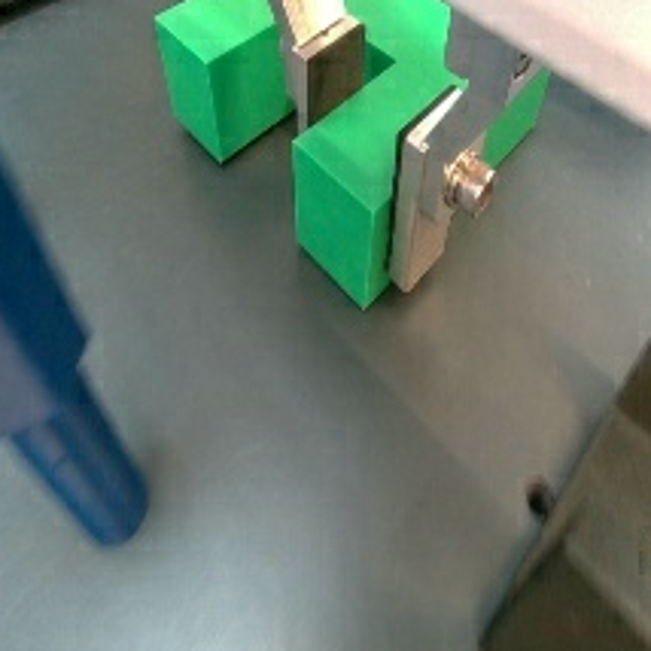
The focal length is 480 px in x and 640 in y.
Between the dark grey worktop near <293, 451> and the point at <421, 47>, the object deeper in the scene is the point at <421, 47>.
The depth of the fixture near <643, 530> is 105 mm.
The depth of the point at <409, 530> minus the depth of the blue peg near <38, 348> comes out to 43 mm.
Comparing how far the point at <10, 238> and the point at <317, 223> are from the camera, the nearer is the point at <10, 238>.
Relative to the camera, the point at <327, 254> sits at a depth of 146 mm.
